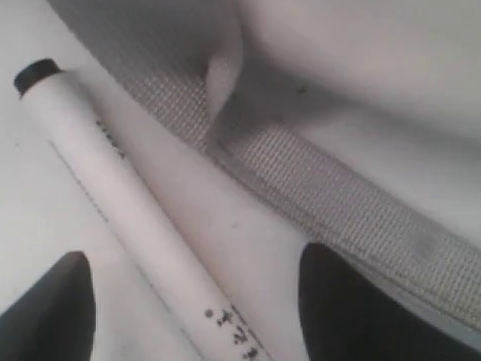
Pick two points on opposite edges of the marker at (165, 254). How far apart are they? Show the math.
Actual size ≈ 1.3 cm
Edges: (142, 271), (183, 242)
Apparent size = sqrt((183 - 142)^2 + (271 - 242)^2) = 50 px
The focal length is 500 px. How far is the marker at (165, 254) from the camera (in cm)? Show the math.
Distance from the camera = focal length * actual size / apparent size = 500 * 1.3 / 50 = 13.0 cm
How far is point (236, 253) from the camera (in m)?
0.131
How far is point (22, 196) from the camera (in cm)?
13.8
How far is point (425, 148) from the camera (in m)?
0.125
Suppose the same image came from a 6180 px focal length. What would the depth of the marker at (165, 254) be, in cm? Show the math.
Distance from the camera = focal length * actual size / apparent size = 6180 * 1.3 / 50 = 160.7 cm
